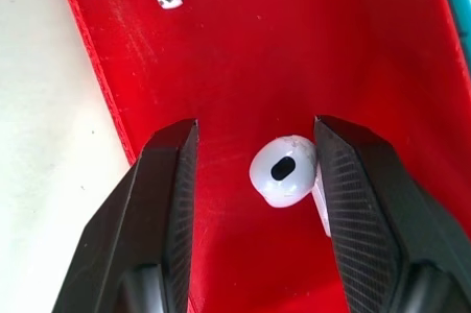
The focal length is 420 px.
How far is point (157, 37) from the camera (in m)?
0.117
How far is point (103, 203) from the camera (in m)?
0.068
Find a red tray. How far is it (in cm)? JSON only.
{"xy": [322, 16], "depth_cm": 11.9}
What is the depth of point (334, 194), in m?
0.085
